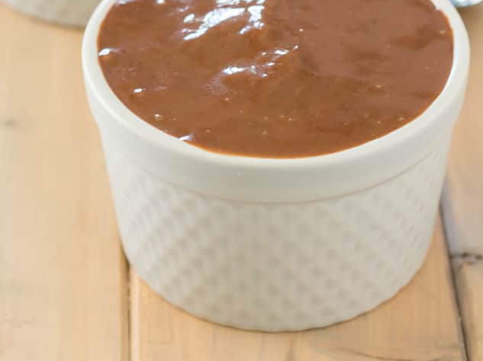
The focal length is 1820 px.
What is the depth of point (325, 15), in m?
0.458
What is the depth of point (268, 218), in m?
0.423
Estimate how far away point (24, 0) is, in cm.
55.4
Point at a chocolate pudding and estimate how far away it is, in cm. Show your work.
Location: (277, 52)
Edges: (100, 52), (451, 52)
Size in pixels = 451 - 100 = 351 px
Physical size ≈ 8.6 cm
Distance from the camera = focal length × physical size / size in pixels = 1820 × 8.6 / 351 = 44.6 cm
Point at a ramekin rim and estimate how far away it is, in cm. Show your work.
Location: (277, 163)
Edges: (82, 59), (468, 65)
Size in pixels = √((468 - 82)² + (65 - 59)²) = 386 px
Physical size ≈ 9.3 cm
Distance from the camera = focal length × physical size / size in pixels = 1820 × 9.3 / 386 = 43.8 cm
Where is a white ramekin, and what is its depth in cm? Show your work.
Location: (274, 202)
Edges: (113, 189), (436, 202)
Size in pixels = √((436 - 113)² + (202 - 189)²) = 323 px
Physical size ≈ 7.7 cm
Distance from the camera = focal length × physical size / size in pixels = 1820 × 7.7 / 323 = 43.4 cm
